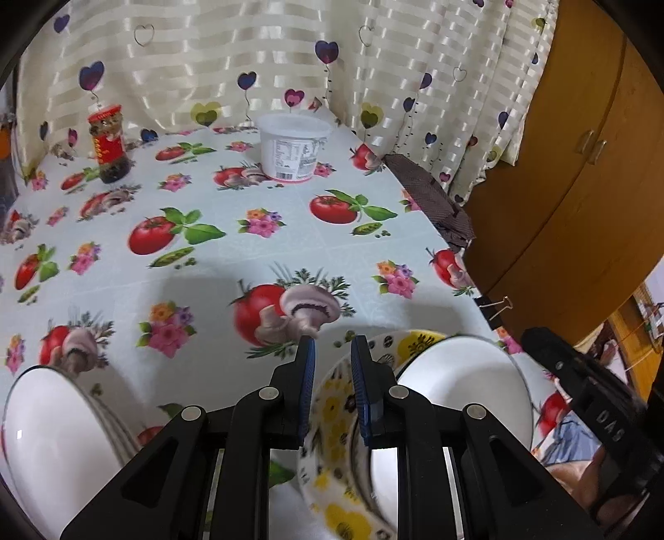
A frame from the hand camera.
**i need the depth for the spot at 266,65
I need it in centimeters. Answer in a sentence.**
The camera sees the spot at 266,65 at a depth of 39.7 centimeters.

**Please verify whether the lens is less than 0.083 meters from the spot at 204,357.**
no

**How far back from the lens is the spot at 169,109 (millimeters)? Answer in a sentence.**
Looking through the camera, the spot at 169,109 is about 380 millimeters away.

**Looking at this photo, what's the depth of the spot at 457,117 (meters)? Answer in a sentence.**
The camera sees the spot at 457,117 at a depth of 0.630 meters.

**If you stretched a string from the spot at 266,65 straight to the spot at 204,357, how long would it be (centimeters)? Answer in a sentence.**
In the real scene, the spot at 266,65 and the spot at 204,357 are separated by 56.7 centimeters, point to point.

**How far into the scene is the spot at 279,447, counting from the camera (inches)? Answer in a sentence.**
The camera is separated from the spot at 279,447 by 2.7 inches.

